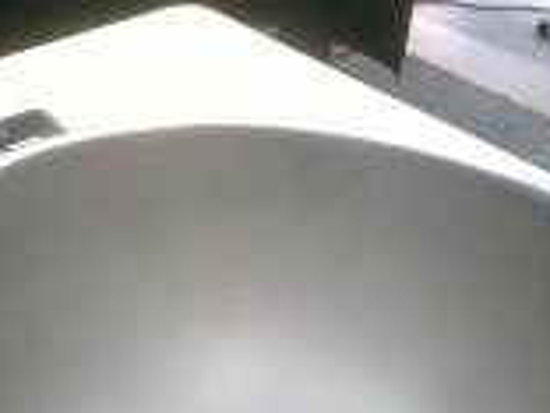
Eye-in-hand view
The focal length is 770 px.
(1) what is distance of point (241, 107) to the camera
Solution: 0.449 m.
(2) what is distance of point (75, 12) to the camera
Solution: 0.996 m.
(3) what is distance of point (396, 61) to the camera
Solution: 1.389 m.
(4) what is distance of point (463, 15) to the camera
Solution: 2.190 m.
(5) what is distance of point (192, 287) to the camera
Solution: 0.127 m.
